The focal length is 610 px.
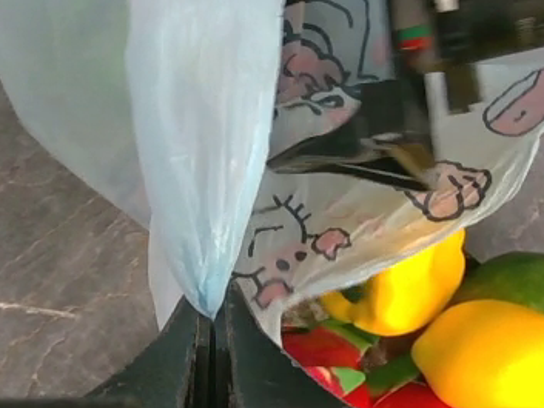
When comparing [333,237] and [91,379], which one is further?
[91,379]

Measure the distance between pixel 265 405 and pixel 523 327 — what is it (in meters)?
0.278

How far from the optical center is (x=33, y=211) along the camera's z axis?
32.1 cm

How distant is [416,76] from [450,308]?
0.601 feet

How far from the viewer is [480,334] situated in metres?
0.321

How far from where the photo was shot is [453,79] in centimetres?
22.7

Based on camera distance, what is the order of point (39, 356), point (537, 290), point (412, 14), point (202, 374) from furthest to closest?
point (537, 290) → point (39, 356) → point (412, 14) → point (202, 374)

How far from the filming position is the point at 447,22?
0.207 meters

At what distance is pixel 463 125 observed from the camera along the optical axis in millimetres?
276

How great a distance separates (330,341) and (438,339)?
58 mm

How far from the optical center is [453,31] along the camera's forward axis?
212 millimetres

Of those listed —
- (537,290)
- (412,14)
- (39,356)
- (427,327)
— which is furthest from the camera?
(537,290)

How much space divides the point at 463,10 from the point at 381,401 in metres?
0.217

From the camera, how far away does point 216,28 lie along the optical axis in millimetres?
136

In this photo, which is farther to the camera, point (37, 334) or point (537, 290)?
point (537, 290)

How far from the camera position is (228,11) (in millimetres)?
139

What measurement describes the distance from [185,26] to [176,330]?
67mm

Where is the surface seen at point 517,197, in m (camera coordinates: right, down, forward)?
(0.187, -0.004, 0.479)

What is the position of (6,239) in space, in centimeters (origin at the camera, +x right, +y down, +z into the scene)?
(-14.3, 1.9, 31.5)

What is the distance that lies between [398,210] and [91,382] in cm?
19.5

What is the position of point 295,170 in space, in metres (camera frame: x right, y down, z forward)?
(0.010, -0.014, 0.262)

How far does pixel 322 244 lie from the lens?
0.829ft
